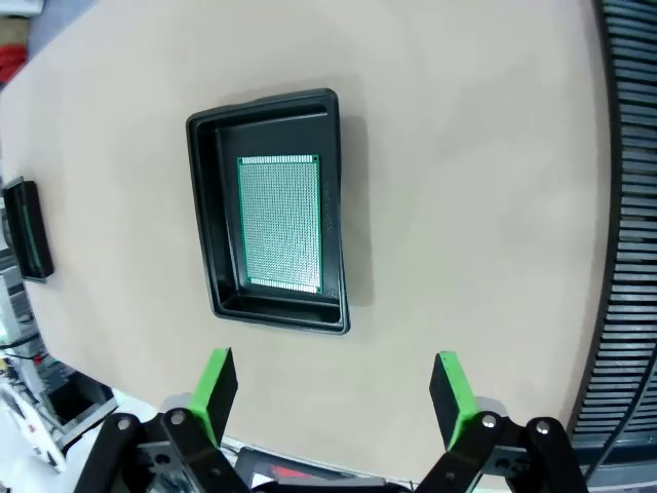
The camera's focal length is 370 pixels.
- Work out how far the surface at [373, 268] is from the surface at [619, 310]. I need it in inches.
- Just about 8.0 in.
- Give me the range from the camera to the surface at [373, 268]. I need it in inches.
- The camera is 11.8 in from the surface at [373, 268].
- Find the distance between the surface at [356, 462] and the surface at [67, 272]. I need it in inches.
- About 20.7 in.
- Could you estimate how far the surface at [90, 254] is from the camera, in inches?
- Roughly 17.8 in.
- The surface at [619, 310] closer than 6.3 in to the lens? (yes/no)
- no
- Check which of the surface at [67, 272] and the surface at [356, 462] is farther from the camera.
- That's the surface at [67, 272].
